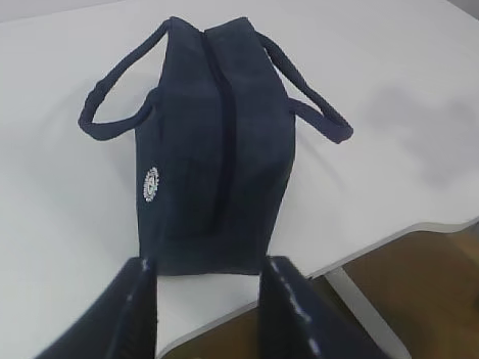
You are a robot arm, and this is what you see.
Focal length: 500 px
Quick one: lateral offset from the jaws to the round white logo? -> left 2.0 inches
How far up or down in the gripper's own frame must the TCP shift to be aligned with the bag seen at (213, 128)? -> down 1.7 inches
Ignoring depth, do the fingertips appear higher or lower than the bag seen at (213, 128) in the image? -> lower
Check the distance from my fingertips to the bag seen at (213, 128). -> 10.7 inches
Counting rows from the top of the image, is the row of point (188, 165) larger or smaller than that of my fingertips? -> smaller
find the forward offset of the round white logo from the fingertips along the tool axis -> 13.4 inches
